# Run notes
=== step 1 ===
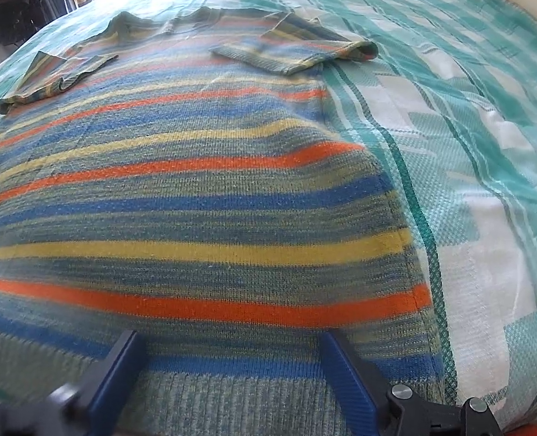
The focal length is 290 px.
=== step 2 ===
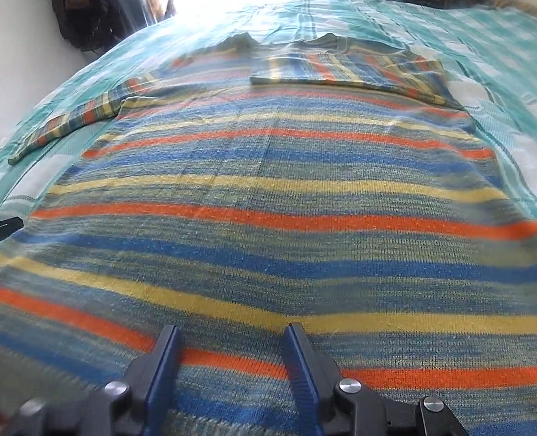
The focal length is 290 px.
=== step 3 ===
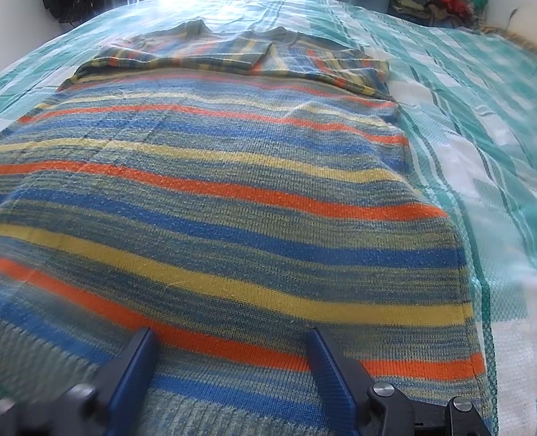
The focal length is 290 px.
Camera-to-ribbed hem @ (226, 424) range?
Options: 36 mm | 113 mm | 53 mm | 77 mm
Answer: 77 mm
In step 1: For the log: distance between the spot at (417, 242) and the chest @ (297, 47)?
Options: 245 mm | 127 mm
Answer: 245 mm
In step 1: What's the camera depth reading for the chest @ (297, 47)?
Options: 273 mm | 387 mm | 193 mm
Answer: 273 mm
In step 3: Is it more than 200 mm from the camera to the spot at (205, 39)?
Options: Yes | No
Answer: Yes
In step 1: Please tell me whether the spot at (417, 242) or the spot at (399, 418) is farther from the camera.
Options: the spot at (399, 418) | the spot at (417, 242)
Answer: the spot at (417, 242)
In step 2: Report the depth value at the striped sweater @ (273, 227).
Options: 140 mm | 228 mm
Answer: 140 mm
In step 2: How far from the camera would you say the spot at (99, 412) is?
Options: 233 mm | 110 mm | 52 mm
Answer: 52 mm
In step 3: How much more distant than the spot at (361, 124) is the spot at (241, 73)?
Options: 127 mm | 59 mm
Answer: 59 mm
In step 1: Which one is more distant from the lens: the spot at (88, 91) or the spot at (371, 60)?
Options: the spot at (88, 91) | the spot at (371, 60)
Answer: the spot at (371, 60)
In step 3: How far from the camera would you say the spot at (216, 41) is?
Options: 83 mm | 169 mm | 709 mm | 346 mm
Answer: 346 mm
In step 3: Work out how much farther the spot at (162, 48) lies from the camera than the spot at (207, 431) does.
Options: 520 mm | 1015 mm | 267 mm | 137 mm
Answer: 267 mm
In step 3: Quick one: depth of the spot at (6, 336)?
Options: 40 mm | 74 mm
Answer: 74 mm
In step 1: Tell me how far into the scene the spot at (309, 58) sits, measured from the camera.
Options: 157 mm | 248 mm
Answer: 248 mm
